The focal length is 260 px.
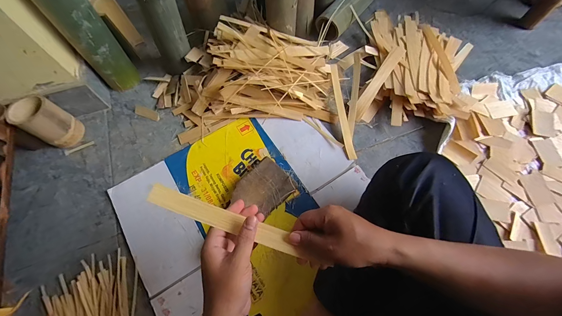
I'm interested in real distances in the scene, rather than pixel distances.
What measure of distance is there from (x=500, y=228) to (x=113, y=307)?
83.1 centimetres

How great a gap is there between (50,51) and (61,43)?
5.3 cm

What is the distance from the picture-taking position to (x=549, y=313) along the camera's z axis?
0.281m

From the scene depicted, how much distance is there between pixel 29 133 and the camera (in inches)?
23.96

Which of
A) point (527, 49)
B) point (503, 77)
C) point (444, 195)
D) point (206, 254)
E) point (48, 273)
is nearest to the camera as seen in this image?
point (206, 254)

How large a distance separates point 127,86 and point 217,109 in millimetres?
290

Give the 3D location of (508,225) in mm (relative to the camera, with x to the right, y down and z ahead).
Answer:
(505, 149, 573)

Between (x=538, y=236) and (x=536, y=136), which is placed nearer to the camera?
(x=538, y=236)

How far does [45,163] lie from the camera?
66.5 cm

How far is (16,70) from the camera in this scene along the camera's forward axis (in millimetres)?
570

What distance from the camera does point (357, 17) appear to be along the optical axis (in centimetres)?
80.2

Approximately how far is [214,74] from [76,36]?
314mm

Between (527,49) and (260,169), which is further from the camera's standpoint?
(527,49)

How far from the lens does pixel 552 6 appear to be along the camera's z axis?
831 millimetres

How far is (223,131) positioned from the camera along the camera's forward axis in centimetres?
68.2

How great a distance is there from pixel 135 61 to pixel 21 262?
22.50 inches

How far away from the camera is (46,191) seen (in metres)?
0.631

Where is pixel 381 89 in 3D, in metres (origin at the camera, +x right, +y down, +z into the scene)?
(0.273, -0.185, 0.702)

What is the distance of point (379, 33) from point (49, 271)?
40.56 inches

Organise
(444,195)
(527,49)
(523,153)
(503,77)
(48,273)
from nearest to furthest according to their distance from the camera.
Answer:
(444,195)
(48,273)
(523,153)
(503,77)
(527,49)

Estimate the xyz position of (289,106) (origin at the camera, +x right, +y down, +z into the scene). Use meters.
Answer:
(0.022, -0.137, 0.687)

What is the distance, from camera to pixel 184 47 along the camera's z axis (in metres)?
0.692

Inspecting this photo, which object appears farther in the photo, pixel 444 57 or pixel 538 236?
pixel 444 57
